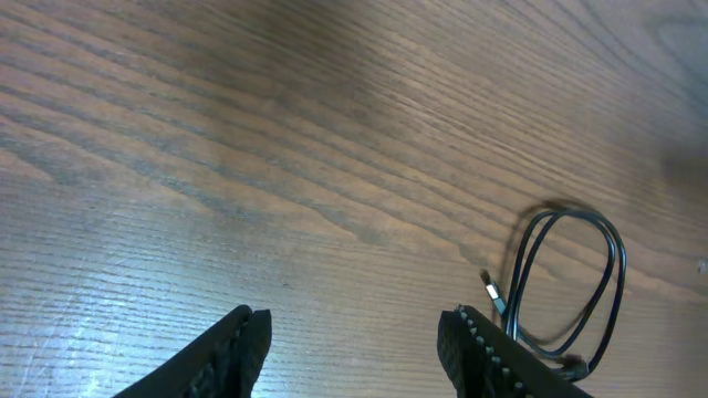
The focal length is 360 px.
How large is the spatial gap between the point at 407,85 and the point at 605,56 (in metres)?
0.200

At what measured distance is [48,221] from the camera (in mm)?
169

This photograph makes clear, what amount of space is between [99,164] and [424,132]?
18.7 centimetres

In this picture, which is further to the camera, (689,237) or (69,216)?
(689,237)

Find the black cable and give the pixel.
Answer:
(522, 269)

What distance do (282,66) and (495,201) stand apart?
0.177m

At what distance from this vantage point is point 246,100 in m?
0.199

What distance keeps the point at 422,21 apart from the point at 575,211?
196 mm

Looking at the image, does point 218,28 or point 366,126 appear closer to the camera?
point 218,28

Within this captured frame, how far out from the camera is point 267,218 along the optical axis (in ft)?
0.679

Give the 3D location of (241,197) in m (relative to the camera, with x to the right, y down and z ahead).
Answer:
(-0.064, -0.001, 0.201)

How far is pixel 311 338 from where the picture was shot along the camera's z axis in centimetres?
22.1

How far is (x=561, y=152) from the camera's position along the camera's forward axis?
292 mm

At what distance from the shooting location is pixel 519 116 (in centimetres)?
27.3

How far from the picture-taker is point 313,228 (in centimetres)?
21.8

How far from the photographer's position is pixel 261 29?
0.200 meters

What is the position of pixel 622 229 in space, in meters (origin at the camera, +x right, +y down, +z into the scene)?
(0.244, 0.027, 0.327)

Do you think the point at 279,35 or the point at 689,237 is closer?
the point at 279,35
